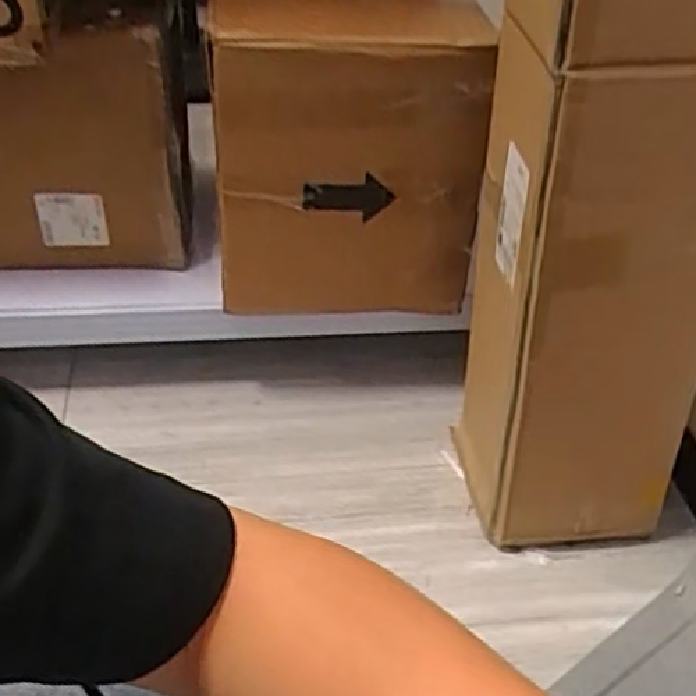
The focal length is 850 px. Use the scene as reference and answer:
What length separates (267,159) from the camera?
0.945 metres

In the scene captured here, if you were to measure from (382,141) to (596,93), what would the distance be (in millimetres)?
320

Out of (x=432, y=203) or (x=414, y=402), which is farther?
(x=414, y=402)

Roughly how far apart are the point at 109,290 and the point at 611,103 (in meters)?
0.689

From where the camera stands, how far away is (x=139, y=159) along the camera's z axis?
1050 millimetres

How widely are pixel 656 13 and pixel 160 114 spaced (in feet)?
1.955

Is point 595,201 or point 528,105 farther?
point 528,105

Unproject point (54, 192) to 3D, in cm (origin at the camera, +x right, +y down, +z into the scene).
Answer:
(-35.5, -18.7, 107.6)

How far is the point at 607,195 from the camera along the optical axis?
2.362 feet

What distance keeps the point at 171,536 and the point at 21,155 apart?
2.864ft

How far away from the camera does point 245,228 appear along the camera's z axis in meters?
1.054

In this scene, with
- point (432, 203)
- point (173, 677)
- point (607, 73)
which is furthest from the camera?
point (432, 203)

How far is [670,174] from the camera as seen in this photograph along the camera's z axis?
71.6 centimetres

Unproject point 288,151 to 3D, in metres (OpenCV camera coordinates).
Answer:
(-0.063, -0.212, 0.946)

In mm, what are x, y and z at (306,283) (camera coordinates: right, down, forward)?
(-50, -79, 1065)

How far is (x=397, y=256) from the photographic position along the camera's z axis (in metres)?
1.026

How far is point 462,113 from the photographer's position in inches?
37.02

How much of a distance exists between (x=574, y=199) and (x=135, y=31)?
549mm

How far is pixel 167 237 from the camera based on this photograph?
3.681ft

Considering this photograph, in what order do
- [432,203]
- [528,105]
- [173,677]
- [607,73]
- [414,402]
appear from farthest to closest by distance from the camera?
[414,402]
[432,203]
[528,105]
[607,73]
[173,677]

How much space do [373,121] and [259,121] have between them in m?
0.122

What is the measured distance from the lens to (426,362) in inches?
48.56

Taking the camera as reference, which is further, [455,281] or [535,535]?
[455,281]
